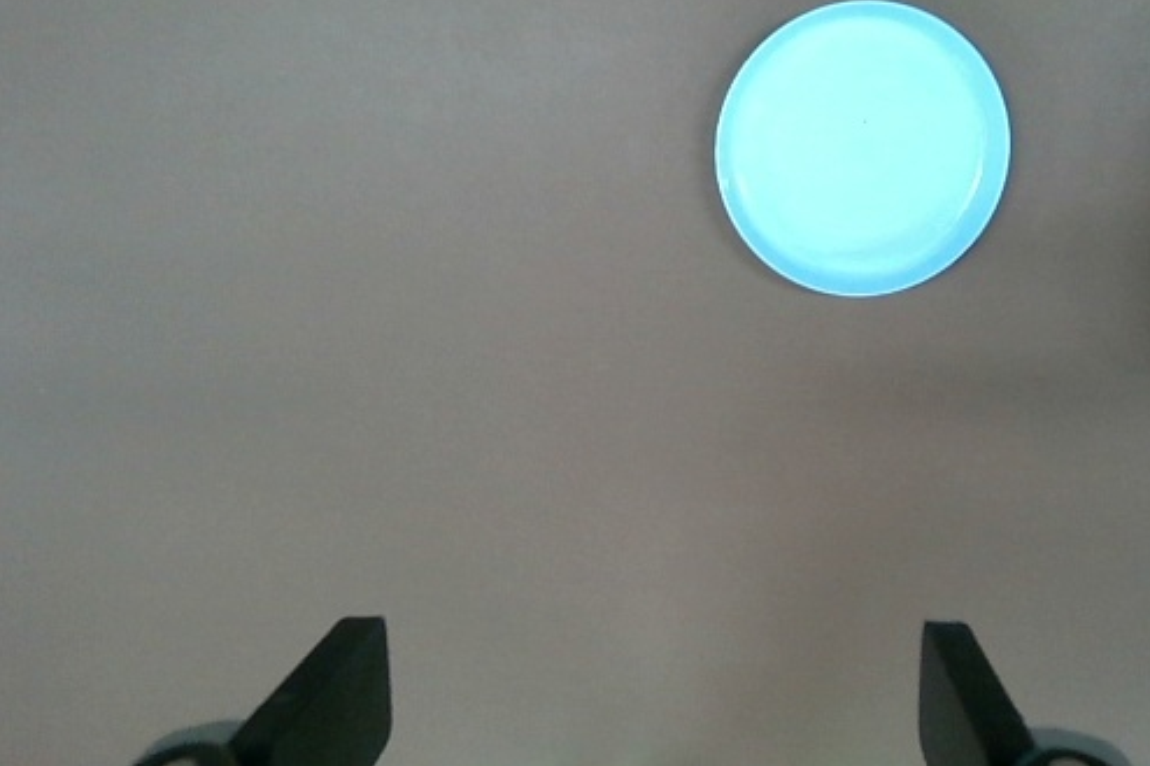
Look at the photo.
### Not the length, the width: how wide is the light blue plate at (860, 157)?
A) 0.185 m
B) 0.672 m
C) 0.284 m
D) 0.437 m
A

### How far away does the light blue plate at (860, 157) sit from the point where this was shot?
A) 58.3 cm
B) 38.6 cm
A

